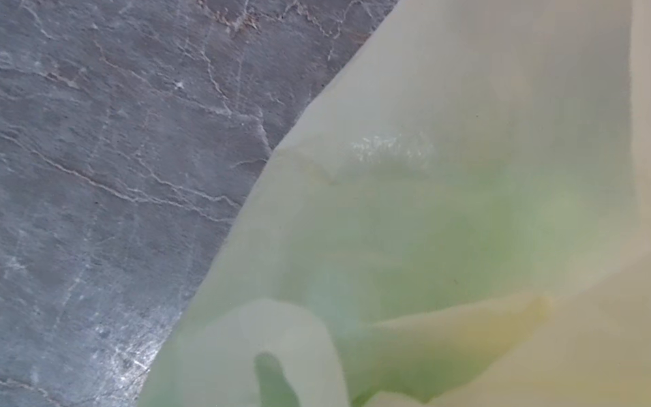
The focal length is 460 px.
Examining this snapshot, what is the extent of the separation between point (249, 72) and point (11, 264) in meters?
0.089

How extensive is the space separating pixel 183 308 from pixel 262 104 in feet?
0.219

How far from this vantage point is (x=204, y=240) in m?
0.160

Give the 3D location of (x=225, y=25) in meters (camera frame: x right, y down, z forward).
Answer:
(-0.031, -0.055, 0.159)

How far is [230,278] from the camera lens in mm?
160

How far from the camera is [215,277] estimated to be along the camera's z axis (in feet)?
0.525

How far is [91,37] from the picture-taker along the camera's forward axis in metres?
0.160

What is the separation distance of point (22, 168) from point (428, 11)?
137mm

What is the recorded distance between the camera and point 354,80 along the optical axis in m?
0.159

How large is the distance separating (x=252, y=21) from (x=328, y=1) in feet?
0.086

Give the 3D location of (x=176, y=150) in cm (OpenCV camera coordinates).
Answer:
(-4.6, -1.6, 16.0)

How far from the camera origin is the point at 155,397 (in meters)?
0.160

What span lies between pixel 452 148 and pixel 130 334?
0.118 m

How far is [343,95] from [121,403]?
0.378 ft

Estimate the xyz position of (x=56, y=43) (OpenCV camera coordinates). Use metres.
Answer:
(-0.080, -0.047, 0.160)

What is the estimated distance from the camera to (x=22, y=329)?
16.0 cm

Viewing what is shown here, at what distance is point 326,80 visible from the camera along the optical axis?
15.9 cm

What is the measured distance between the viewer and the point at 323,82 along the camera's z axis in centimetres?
16.0
